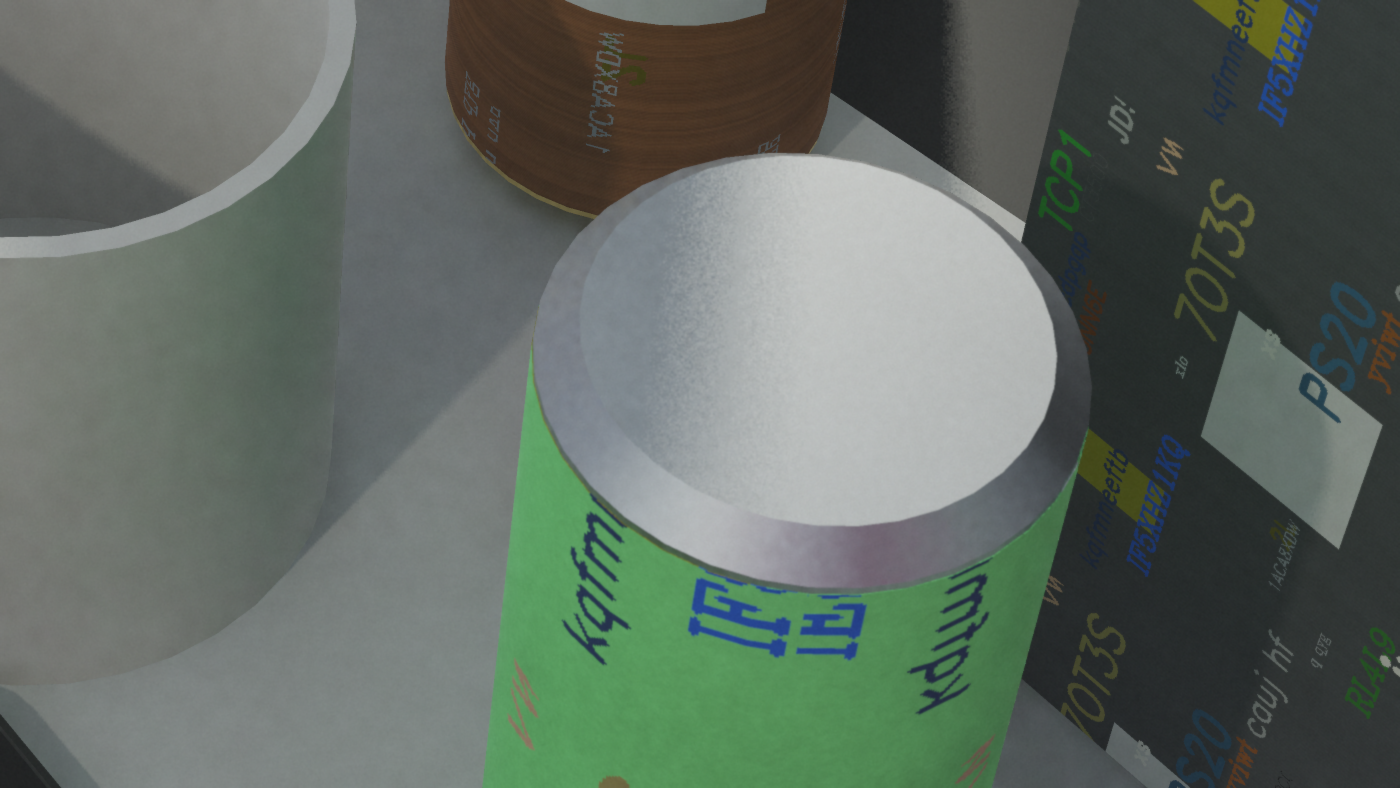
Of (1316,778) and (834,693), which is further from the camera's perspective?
(1316,778)

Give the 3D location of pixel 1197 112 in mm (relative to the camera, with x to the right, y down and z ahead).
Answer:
(53, -30, 471)

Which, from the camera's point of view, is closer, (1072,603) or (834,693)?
(834,693)

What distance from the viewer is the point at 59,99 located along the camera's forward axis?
565 millimetres

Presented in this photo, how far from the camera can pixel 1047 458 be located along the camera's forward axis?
16.07 inches

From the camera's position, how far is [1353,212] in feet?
1.511

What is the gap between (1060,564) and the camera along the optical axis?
0.535m

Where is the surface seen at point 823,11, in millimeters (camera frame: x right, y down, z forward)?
(16, -50, 577)

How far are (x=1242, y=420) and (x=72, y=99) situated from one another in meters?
0.163

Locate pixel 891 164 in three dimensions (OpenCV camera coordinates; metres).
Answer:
(0.026, -0.032, 0.610)

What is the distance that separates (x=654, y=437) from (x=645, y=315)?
0.015 m

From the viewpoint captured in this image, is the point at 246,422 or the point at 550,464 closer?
the point at 550,464

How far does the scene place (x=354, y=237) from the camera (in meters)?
0.591

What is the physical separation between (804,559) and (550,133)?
0.193 m

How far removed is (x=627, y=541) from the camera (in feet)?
1.325

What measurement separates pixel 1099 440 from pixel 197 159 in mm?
127

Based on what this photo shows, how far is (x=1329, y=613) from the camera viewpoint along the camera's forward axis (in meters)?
0.500

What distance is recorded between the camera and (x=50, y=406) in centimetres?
49.9

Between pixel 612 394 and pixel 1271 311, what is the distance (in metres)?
0.102

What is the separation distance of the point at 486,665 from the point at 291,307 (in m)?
0.061

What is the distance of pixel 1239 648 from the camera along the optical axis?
0.517 metres
